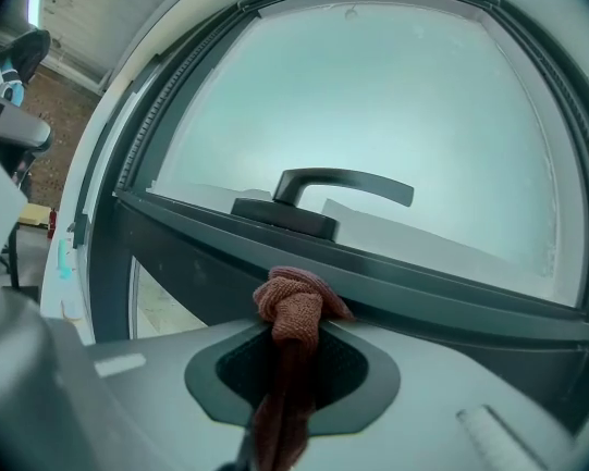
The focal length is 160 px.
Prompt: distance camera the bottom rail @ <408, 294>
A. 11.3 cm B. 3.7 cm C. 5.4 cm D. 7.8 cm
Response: D

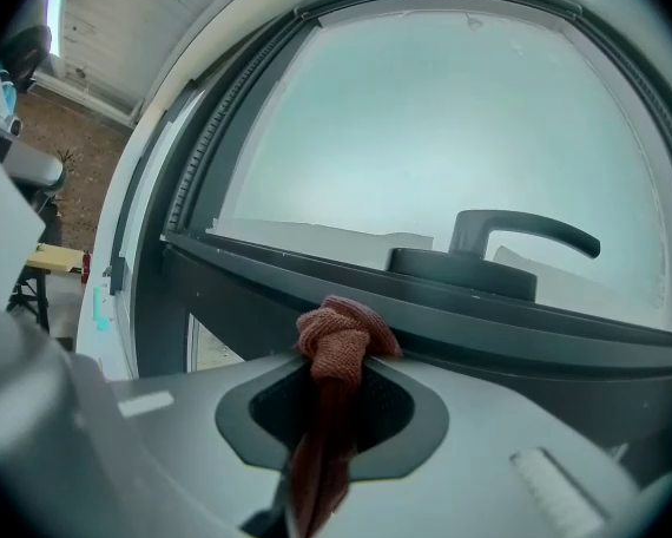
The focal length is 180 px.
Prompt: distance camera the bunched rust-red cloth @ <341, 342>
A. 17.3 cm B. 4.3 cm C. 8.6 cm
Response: C

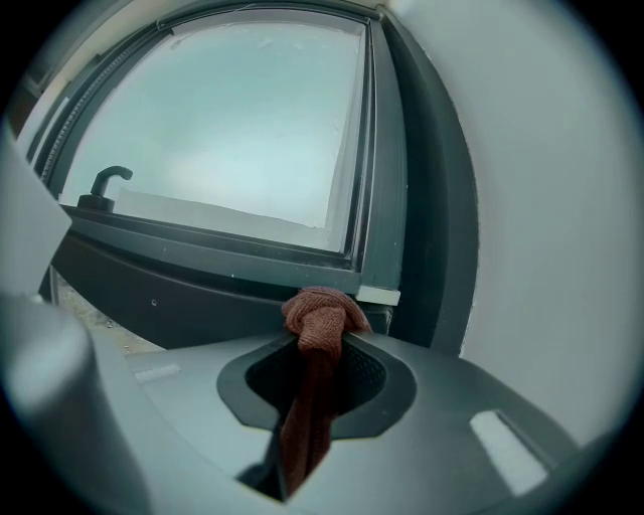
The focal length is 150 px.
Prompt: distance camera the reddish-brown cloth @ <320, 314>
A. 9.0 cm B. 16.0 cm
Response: A

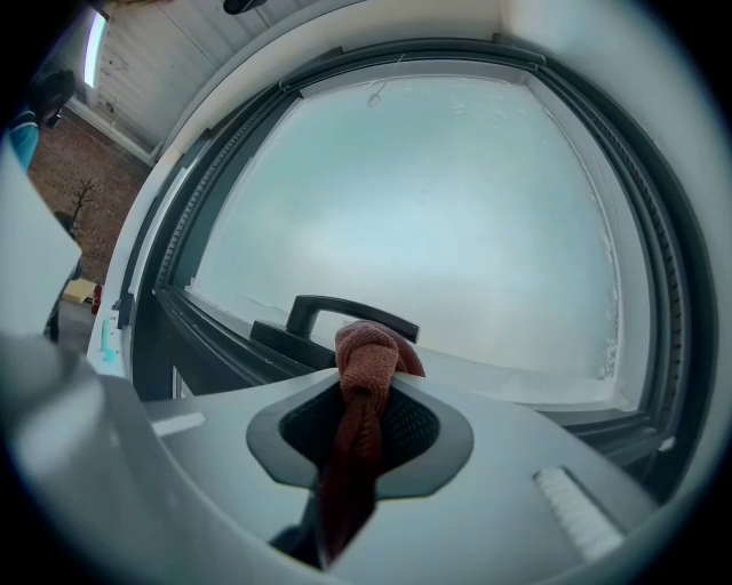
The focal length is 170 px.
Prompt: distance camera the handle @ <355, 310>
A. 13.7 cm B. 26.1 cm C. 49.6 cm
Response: A

